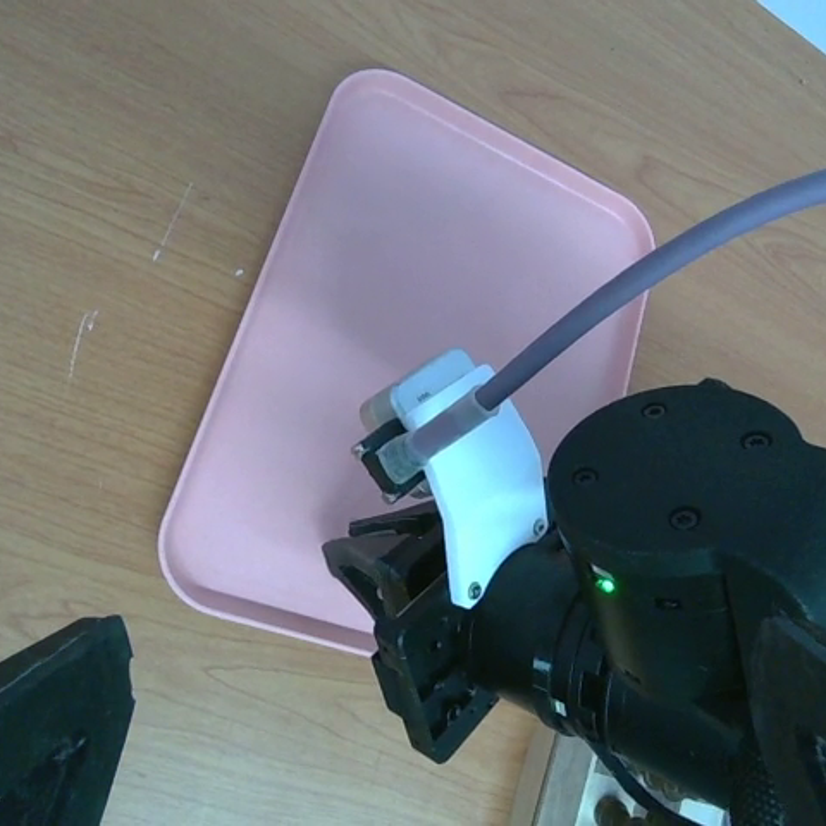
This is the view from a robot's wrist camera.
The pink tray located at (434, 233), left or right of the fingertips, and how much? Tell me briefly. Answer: Around 5 mm to the left.
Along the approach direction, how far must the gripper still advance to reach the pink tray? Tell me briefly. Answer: Something like 324 mm.
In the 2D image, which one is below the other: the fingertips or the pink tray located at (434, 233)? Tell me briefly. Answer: In the 2D image, the fingertips are below the pink tray located at (434, 233).
